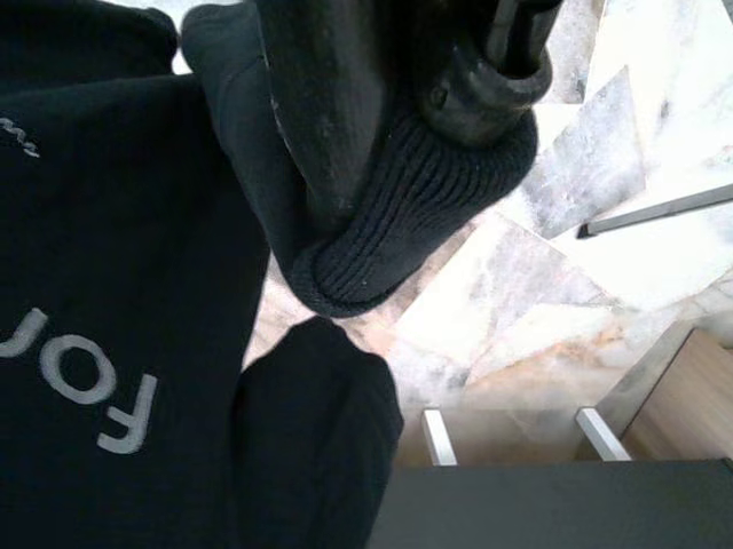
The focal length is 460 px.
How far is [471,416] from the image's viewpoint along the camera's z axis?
43.00 inches

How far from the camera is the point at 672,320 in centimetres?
101.4

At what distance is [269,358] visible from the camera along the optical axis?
0.221 metres

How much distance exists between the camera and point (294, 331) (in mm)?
238

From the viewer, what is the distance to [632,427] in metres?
1.153

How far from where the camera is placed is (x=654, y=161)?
0.805 m

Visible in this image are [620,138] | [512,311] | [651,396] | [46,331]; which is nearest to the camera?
[46,331]

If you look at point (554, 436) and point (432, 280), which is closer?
point (432, 280)

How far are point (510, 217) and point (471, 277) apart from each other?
133 mm

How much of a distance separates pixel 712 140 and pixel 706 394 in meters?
0.538

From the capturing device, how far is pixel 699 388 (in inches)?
39.23

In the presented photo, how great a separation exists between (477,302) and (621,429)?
642 millimetres

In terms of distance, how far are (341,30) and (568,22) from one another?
74.1 cm

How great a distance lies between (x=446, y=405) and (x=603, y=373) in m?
0.381

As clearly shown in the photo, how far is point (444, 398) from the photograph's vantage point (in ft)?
3.428

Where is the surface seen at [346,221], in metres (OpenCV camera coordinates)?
(-0.003, -0.009, 0.065)

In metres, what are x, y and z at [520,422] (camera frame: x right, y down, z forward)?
(0.378, 0.341, 1.129)

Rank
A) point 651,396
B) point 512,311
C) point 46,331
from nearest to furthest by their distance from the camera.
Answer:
point 46,331 → point 512,311 → point 651,396

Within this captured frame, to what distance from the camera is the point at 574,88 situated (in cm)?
71.1

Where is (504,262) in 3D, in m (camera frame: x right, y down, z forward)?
(0.260, -0.042, 0.869)

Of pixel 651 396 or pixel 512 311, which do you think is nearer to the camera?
pixel 512 311

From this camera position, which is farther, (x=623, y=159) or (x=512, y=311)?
(x=512, y=311)

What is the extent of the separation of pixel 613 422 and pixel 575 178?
2.366 ft
